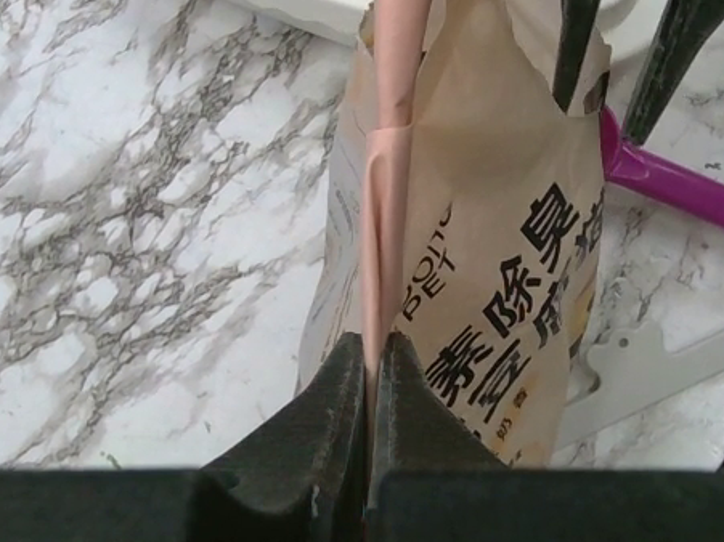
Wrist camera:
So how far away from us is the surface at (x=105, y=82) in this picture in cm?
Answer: 51.7 cm
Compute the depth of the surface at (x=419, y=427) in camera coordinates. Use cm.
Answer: 9.3 cm
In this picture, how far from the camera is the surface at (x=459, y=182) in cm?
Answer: 17.4 cm
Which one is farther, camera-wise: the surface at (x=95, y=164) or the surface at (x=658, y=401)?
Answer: the surface at (x=95, y=164)
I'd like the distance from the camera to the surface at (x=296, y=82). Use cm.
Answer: 48.7 cm
